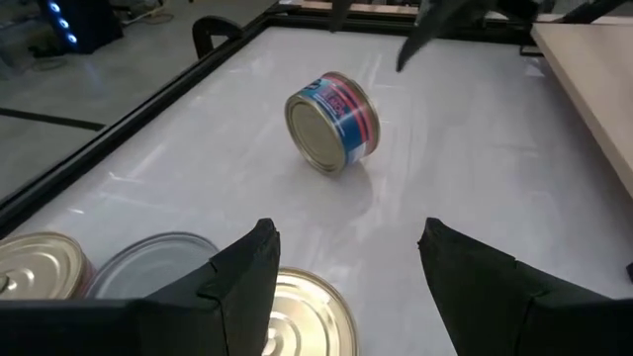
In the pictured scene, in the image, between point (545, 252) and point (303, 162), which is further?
point (303, 162)

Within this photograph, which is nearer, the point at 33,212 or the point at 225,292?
the point at 225,292

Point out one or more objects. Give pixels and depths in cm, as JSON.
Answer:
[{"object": "tipped tin", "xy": [332, 121], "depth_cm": 25.1}, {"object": "gold-lidded tin", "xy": [309, 315], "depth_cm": 17.0}]

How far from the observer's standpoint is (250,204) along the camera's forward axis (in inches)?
11.32

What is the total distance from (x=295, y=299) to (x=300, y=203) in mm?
119

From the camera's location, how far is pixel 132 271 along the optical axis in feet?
0.669

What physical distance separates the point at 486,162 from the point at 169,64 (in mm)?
2815

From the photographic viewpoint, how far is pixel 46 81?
8.055ft

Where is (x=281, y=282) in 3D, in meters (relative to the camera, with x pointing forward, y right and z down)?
(0.184, -0.022, 0.058)

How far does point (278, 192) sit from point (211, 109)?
184 mm

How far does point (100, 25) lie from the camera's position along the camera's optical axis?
2963 millimetres

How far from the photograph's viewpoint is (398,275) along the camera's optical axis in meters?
0.232

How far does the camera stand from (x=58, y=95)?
2285mm

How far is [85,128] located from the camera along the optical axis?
1945mm

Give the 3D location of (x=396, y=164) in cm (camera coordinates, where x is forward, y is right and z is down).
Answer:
(32.3, 7.7, -1.7)

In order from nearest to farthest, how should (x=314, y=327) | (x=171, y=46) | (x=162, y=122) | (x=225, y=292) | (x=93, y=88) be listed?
1. (x=225, y=292)
2. (x=314, y=327)
3. (x=162, y=122)
4. (x=93, y=88)
5. (x=171, y=46)

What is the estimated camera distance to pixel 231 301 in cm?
6.4

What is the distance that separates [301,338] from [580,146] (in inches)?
13.90
